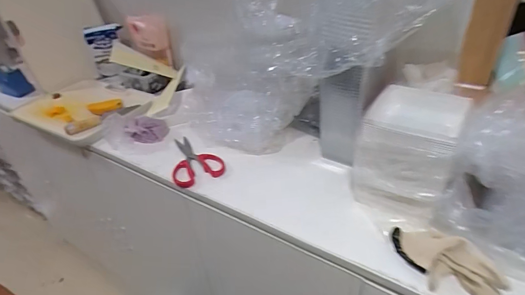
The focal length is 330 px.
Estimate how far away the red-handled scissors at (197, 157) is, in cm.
74.0
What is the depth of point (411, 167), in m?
0.48
